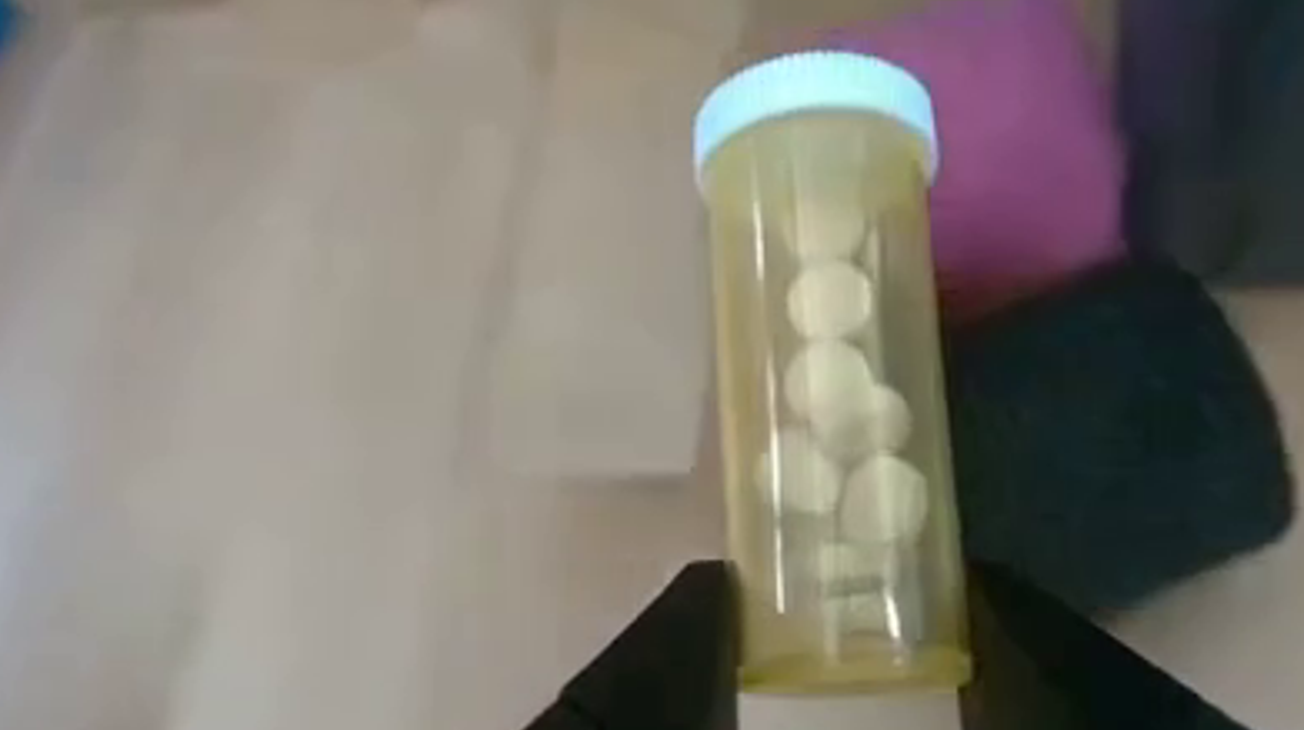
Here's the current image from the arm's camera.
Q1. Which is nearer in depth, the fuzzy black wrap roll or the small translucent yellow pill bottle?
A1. It looks like the small translucent yellow pill bottle is nearer.

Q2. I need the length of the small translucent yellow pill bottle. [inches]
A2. 2.4 inches, roughly.

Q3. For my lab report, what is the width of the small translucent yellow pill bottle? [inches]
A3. Maybe 0.8 inches.

